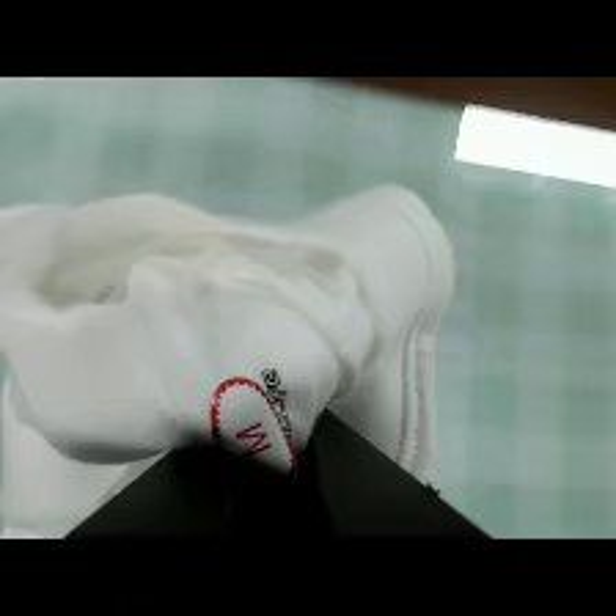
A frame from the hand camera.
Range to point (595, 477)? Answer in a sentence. Relative to the camera, point (595, 477) sits at a depth of 0.534 m.
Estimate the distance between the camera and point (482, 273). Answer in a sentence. Looking through the camera, point (482, 273) is about 0.559 m away.
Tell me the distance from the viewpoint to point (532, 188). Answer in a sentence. In this image, the depth of point (532, 188) is roughly 0.579 m.
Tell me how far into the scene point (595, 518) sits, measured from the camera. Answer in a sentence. The distance between the lens and point (595, 518) is 0.525 m.
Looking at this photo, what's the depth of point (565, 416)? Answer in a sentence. The photo places point (565, 416) at a depth of 0.543 m.
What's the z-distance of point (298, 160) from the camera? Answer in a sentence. The range from the camera to point (298, 160) is 0.538 m.
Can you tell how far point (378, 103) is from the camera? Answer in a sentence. Point (378, 103) sits 0.562 m from the camera.
